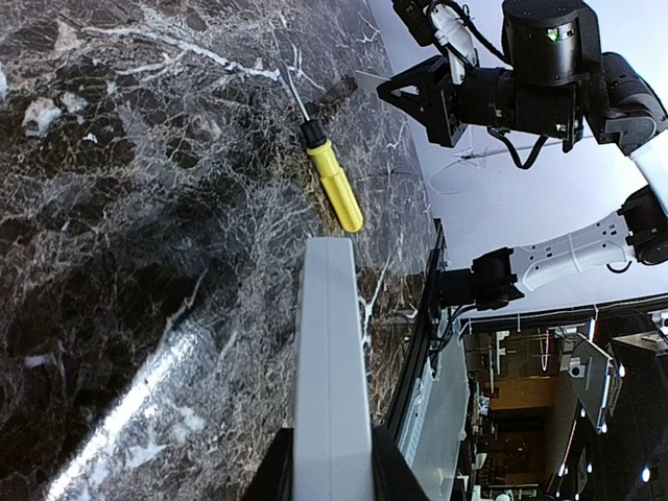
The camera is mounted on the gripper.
The surface at (x=462, y=332) is further than the surface at (x=573, y=258) by how much? [cm]
Around 40.2 cm.
The surface at (x=419, y=258) is further than the surface at (x=547, y=93) by how much? [cm]
Around 29.9 cm.
The surface at (x=272, y=64) is further than the surface at (x=112, y=225) by how much? [cm]
Around 11.3 cm.
Distance from the surface at (x=597, y=87) to the surface at (x=419, y=258)? [cm]
Around 36.2 cm.
What's the camera depth reading for the surface at (x=597, y=87)? [cm]
Around 20.2 cm.
how far apart the surface at (x=573, y=258) and the surface at (x=462, y=332)
[cm]
Around 44.5 cm.
Please estimate how far the surface at (x=547, y=93) lies from the surface at (x=272, y=64). [cm]
Around 21.5 cm.
